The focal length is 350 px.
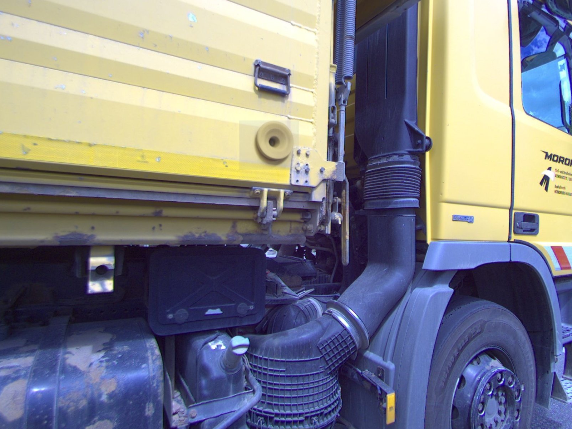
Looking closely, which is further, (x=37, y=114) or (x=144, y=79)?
(x=144, y=79)

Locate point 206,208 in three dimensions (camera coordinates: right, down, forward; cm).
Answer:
(-25, -2, 112)

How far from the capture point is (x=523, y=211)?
6.14ft

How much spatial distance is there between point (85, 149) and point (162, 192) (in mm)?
283

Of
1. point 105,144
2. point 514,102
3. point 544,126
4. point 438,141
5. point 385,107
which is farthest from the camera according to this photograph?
point 544,126

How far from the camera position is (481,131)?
1.54 meters

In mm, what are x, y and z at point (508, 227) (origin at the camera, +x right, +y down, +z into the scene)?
(1176, 67, 1795)

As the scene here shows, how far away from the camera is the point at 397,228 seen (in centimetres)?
163

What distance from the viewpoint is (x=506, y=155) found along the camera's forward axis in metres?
1.72

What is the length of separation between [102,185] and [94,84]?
320 mm

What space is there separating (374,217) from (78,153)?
122 cm

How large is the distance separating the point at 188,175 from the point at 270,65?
0.54m

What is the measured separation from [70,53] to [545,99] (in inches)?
87.3

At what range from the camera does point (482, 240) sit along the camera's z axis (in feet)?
5.49

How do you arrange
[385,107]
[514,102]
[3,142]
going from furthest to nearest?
[514,102]
[385,107]
[3,142]

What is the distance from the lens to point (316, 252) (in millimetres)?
2786

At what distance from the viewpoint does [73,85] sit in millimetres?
1175

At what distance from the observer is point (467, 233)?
60.4 inches

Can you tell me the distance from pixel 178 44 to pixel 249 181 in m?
0.58

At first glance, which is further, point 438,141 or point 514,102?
point 514,102

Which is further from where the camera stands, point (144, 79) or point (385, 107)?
point (385, 107)

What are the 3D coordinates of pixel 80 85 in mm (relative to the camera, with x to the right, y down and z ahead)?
(-661, -401, 1181)

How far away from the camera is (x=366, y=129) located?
69.6 inches
